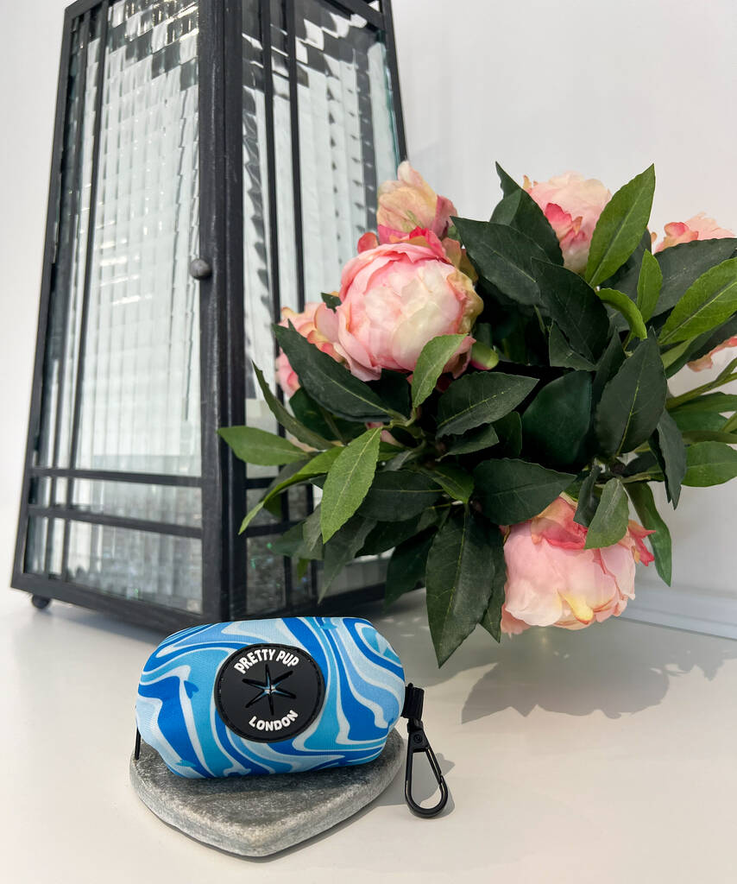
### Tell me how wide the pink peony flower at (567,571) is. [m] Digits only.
0.05

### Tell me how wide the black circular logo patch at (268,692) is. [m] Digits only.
0.03

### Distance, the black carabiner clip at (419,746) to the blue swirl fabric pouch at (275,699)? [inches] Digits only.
2

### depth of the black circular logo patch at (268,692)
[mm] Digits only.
315

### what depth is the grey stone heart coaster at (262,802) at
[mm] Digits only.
319

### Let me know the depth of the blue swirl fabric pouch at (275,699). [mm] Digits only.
315

